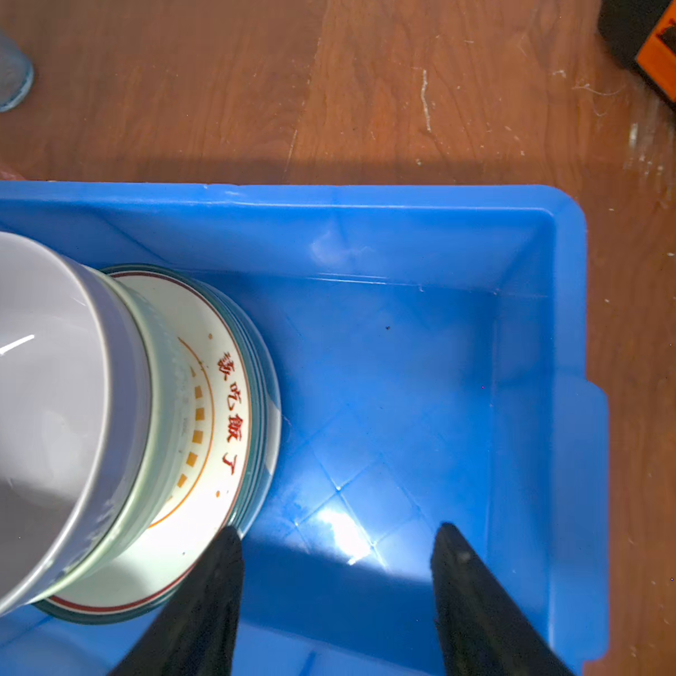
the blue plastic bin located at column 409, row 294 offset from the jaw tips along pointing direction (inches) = 7.1
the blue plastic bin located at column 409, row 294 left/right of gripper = right
